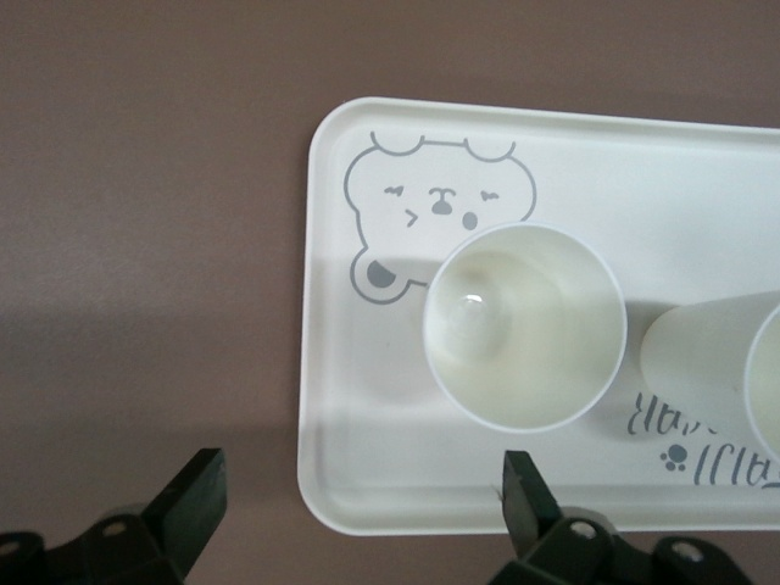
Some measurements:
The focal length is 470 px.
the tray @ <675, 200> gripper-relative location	right 16.8 cm / up 10.8 cm / forward 10.9 cm
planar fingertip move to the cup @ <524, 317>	right 8.1 cm / up 4.4 cm
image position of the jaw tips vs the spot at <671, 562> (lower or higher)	higher
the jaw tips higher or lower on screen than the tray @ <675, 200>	lower
